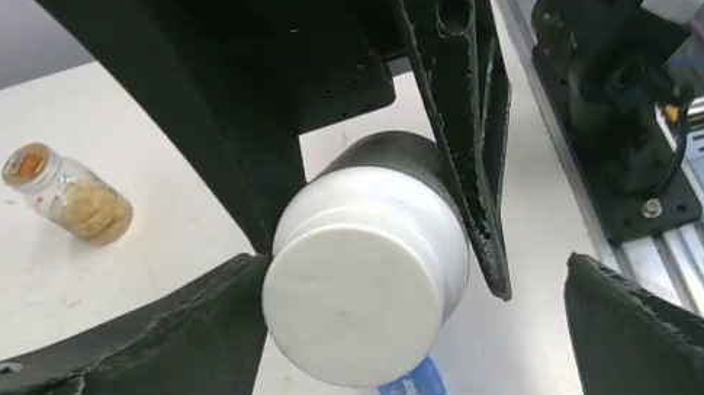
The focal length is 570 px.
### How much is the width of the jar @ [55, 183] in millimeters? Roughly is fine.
Approximately 50 mm

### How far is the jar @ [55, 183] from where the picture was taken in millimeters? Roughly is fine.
Approximately 433 mm

